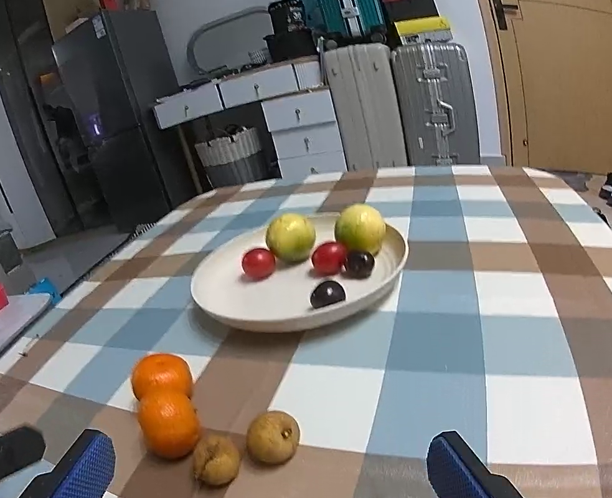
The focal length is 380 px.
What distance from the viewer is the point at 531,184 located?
512 millimetres

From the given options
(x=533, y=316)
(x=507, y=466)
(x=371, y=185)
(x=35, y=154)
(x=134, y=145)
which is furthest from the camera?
(x=35, y=154)

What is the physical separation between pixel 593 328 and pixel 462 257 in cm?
14.6

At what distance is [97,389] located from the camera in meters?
0.26

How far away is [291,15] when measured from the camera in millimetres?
1617

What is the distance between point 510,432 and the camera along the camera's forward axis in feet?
0.55

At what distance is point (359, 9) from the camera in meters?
1.53

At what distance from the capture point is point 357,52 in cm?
158.1

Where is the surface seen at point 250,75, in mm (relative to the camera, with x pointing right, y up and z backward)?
(-251, 878, -1765)

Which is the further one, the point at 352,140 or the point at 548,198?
the point at 352,140

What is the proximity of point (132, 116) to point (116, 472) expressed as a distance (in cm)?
218.4

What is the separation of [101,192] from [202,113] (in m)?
1.10

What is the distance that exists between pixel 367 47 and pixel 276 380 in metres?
1.70

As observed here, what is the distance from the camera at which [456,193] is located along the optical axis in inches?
20.07

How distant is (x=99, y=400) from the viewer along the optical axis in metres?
0.25

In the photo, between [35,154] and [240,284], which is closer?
[240,284]

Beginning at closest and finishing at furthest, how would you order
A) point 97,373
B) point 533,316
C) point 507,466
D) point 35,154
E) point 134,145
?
point 507,466 → point 533,316 → point 97,373 → point 134,145 → point 35,154

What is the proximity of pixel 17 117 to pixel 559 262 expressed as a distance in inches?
128.31

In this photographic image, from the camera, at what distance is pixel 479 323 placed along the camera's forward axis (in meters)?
0.26

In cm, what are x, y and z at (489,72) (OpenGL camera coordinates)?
(104.5, 105.6, -185.0)

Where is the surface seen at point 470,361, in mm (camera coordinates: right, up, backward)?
(107, -67, -223)

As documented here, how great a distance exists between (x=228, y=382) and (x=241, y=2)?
2.40m
